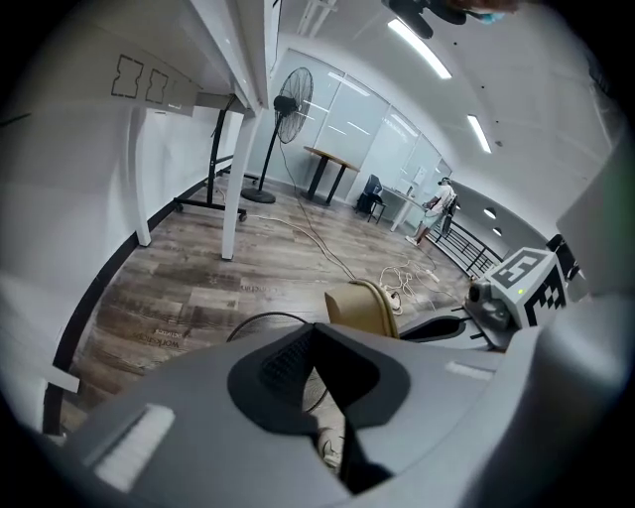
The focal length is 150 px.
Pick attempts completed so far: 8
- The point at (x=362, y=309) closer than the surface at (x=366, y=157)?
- yes
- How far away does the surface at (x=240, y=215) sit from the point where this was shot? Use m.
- 1.07 meters
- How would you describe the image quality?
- Brightly lit, fisheye-distorted, slightly soft, with dark corners
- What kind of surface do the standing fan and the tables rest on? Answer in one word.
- Floor
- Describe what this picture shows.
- A tilted wide-angle view from a gripper shows a white-walled room with a standing fan, a few tables, cables on the floor and a person standing in the background.
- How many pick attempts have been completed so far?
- 8 pick attempts have been completed so far.
